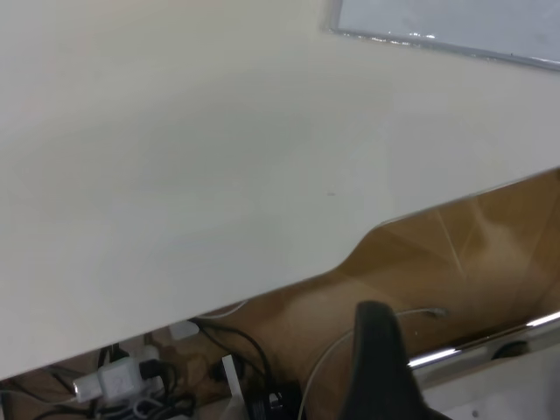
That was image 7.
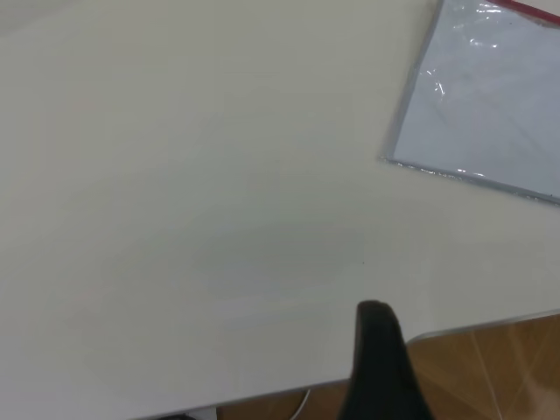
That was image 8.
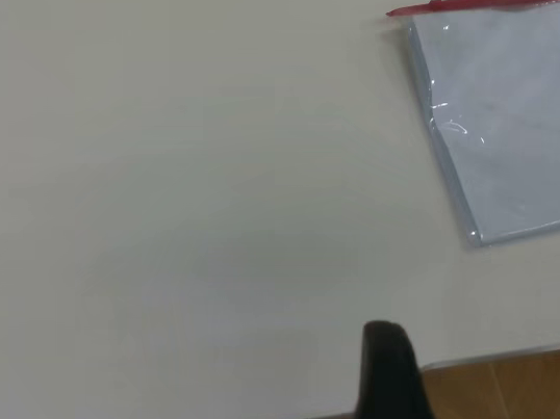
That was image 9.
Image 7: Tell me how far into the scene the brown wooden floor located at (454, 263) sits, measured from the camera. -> Approx. 117.2 centimetres
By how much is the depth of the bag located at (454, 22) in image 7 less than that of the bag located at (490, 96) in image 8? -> 8.7 centimetres
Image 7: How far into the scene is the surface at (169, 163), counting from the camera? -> Approx. 44.9 centimetres
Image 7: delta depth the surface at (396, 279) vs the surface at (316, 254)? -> Approx. 72.7 centimetres
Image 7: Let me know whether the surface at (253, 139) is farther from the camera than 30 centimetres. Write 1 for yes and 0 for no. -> 1
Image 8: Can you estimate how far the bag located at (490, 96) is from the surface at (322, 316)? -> Approx. 28.6 centimetres
